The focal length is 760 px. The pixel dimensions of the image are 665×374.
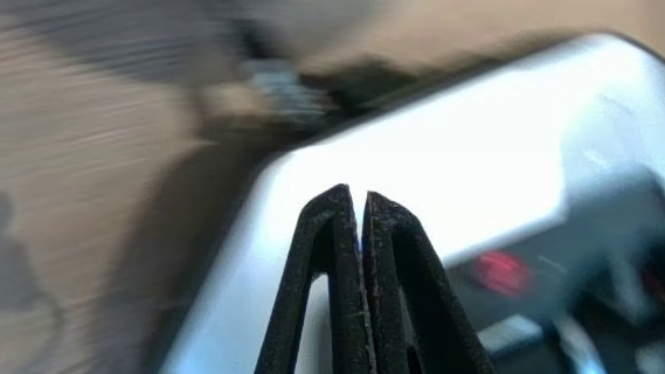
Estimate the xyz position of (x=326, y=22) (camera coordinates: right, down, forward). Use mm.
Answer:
(-7, -160, 759)

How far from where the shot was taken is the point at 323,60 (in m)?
0.761

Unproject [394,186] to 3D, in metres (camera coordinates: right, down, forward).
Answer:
(0.039, 0.000, 0.491)

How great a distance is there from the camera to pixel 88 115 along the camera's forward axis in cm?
66.5

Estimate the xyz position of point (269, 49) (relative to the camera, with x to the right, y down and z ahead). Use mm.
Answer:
(-61, -129, 725)

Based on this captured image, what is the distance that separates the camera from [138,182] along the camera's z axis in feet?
2.246

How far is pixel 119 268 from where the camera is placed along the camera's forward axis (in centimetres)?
68.5

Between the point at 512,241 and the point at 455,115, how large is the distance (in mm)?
99

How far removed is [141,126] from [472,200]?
32.0 cm

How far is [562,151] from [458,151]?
0.260ft

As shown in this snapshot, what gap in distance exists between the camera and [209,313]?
0.466 meters

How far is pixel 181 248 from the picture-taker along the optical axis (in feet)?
2.306

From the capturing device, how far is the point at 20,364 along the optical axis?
664 millimetres

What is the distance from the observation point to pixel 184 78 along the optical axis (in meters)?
0.690

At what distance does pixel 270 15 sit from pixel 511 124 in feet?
1.017

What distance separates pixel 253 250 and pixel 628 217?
278 millimetres

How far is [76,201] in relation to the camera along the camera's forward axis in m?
0.667

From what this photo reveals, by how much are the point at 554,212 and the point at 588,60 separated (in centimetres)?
10.6
